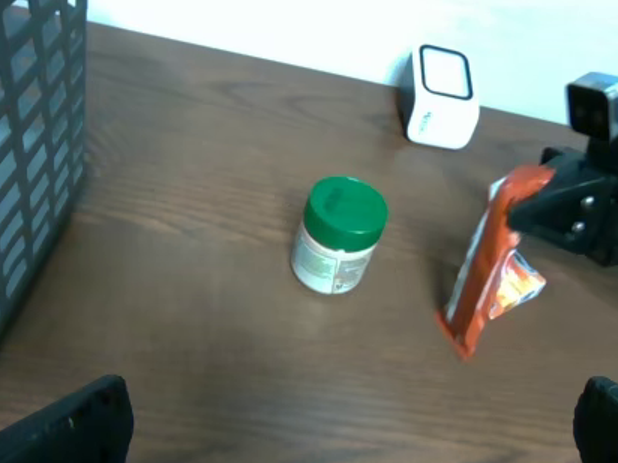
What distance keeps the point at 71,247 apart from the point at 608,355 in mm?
492

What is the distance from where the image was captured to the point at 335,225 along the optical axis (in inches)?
14.38

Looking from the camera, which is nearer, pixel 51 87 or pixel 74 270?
pixel 51 87

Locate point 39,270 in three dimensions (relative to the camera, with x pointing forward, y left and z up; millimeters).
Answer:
(387, 204, -30)

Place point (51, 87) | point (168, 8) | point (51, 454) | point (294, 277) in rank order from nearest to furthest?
point (51, 454), point (51, 87), point (294, 277), point (168, 8)

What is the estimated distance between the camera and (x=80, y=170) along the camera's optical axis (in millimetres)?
401

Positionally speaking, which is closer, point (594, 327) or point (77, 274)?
point (77, 274)

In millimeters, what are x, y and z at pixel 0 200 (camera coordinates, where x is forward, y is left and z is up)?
(268, 161, 17)

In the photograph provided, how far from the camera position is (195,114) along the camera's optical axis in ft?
1.822

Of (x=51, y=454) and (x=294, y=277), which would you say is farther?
(x=294, y=277)

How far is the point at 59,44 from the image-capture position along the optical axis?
11.41 inches

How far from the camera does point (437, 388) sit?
38.6 cm

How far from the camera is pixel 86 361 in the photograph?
1.138ft

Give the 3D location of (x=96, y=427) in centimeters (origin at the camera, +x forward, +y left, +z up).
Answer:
(8.9, 3.7, -3.5)

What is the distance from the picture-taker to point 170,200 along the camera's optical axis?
46.2 cm

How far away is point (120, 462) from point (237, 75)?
23.09 inches

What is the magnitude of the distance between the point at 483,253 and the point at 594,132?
0.120m

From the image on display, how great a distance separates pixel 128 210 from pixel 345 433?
265 millimetres

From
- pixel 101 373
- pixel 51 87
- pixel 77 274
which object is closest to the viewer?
pixel 51 87

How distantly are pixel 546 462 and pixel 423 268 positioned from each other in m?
0.194

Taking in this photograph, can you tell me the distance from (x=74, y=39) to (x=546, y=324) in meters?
0.454

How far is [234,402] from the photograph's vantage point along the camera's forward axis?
348mm

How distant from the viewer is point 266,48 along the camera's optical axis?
26.19 inches
